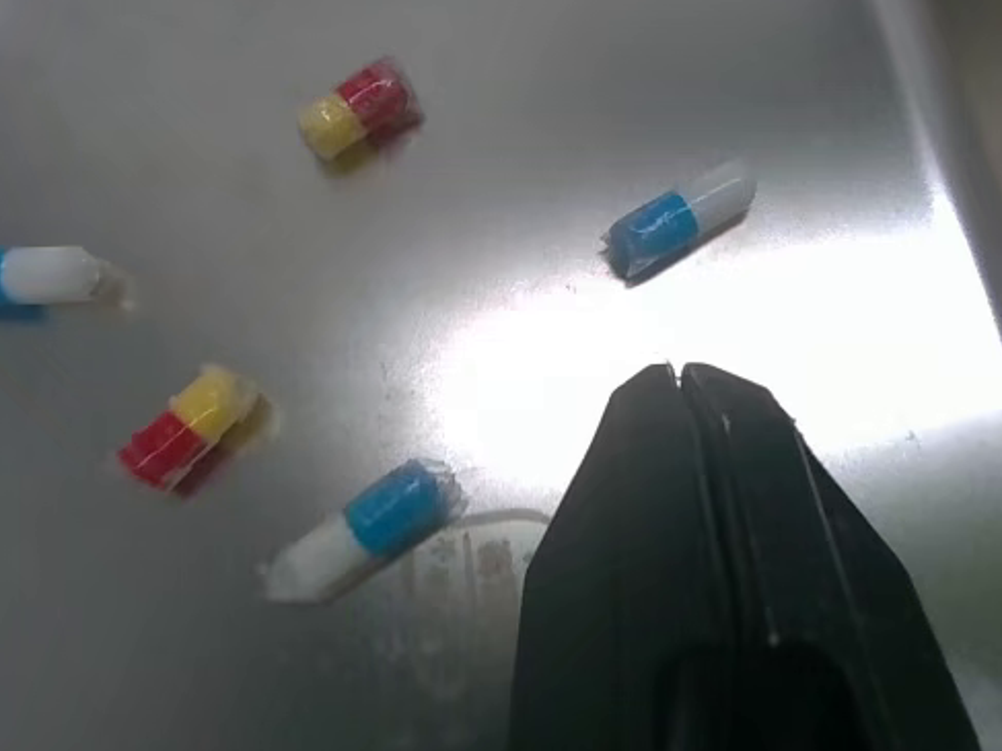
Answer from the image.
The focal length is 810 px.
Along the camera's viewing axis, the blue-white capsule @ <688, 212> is 11.0 centimetres out.
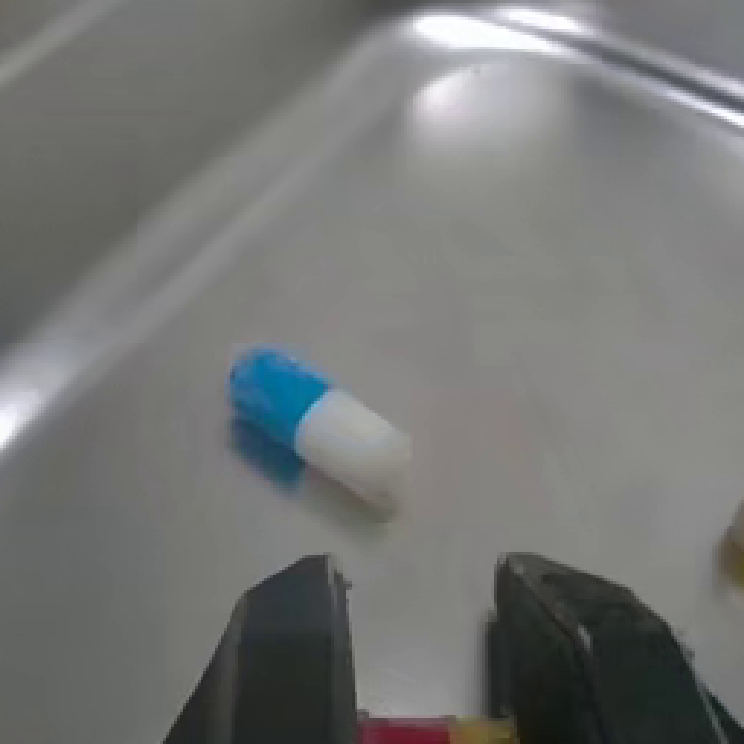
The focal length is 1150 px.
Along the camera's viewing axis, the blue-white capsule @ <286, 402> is 11.2 centimetres out.
